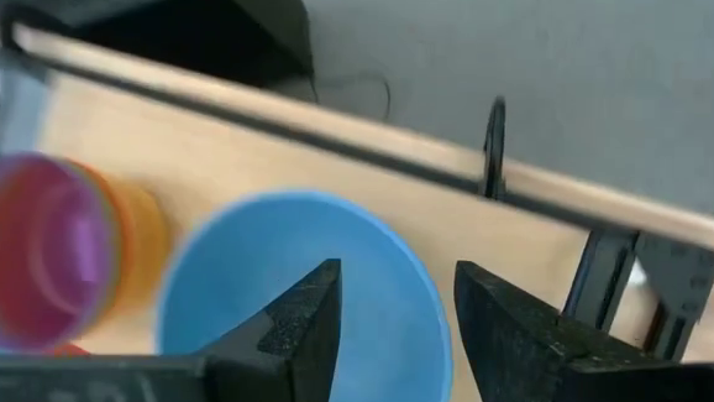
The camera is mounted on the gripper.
what depth is pixel x=234, y=130 at
(Unit: centimeters) Around 28.2 cm.
How much extra distance from the camera does pixel x=205, y=104 have compared with pixel x=434, y=254, in centimeters? Around 21.3 cm.
Estimate depth: pixel x=461, y=136. (Unit: centimeters) Around 129.5 cm.
Tell me the distance from the viewpoint to pixel x=502, y=25. (Unit: centimeters) Around 128.0 cm.
How far does the camera sit from pixel x=652, y=222, in centimeters? Around 33.3 cm.
